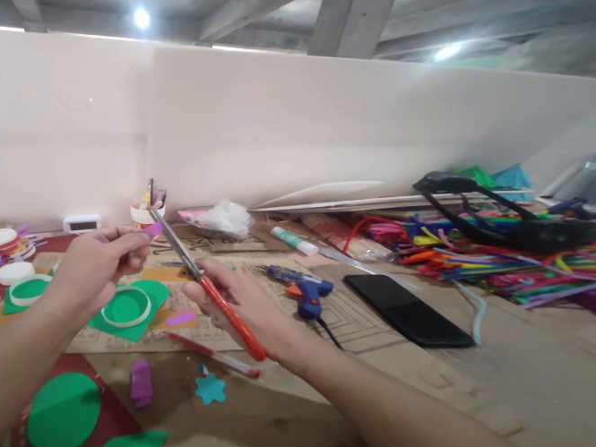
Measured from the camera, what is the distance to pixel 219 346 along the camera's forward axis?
1.176 ft

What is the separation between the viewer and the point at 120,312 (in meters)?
0.34

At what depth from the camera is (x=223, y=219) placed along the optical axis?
57.1 cm

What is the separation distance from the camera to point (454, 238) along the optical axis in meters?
0.76

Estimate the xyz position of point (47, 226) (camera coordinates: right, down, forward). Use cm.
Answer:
(-52.3, 2.1, 47.8)

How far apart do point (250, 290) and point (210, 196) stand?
0.44 meters

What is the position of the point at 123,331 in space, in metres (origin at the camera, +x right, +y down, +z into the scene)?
(-0.208, 0.188, 0.324)

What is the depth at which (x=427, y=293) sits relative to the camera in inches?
24.65

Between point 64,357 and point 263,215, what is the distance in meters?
0.61

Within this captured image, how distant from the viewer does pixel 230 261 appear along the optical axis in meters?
0.55

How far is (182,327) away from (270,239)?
1.195ft

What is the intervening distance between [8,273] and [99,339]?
0.690 ft

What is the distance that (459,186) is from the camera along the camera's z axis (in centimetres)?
83.9

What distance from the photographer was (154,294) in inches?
15.02

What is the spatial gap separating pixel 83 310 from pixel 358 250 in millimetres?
585

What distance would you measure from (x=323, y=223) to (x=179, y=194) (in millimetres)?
380

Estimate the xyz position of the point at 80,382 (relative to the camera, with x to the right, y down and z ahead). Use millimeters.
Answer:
(-215, 227, 255)

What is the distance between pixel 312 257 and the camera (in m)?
0.67
